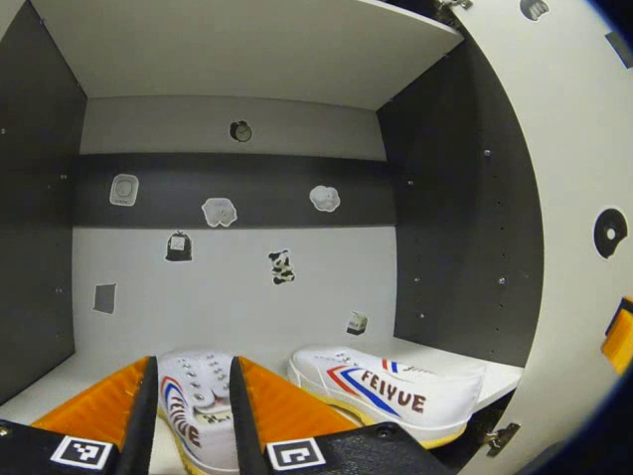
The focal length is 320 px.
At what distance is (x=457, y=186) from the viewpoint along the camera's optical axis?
14.73 inches

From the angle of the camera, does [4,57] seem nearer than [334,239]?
Yes

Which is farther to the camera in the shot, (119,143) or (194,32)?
(119,143)

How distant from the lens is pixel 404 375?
0.207 metres

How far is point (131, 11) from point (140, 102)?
0.608ft

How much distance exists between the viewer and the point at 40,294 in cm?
22.8

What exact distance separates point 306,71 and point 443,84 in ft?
0.620

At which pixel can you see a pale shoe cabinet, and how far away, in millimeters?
(238, 36), 283 millimeters

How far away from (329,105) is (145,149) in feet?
0.973

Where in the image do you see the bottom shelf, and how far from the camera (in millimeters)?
(40, 394), 179 millimeters

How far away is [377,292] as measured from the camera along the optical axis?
494 mm

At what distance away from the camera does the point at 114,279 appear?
342 mm

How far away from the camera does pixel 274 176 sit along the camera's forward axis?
43.4 cm

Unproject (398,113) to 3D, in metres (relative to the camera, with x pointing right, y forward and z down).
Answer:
(0.145, 0.461, -0.210)

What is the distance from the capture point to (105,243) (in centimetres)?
34.0

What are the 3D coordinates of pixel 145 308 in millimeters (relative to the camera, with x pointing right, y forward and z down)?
(-213, 357, 109)

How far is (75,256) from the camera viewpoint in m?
0.320

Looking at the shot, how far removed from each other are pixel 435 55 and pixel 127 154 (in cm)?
45.1

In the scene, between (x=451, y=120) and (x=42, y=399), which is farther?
(x=451, y=120)
